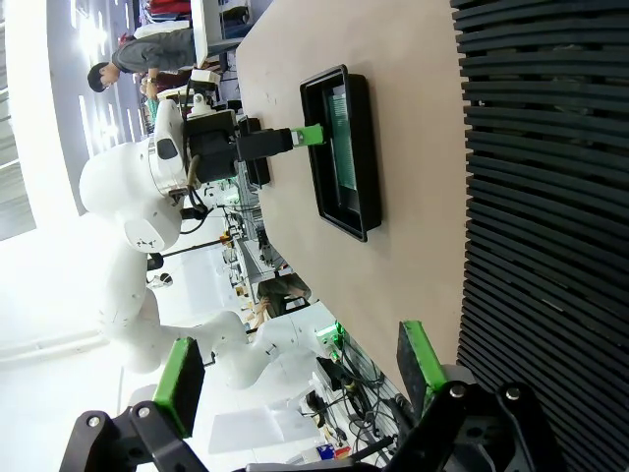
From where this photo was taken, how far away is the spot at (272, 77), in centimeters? 63.9 centimeters
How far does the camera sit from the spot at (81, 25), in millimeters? 3849 millimeters
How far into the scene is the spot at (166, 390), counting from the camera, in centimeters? 10.2 centimeters
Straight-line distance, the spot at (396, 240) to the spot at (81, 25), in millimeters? 6088 millimeters
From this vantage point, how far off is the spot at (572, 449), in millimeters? 166 millimeters
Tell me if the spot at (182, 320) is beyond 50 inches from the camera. yes
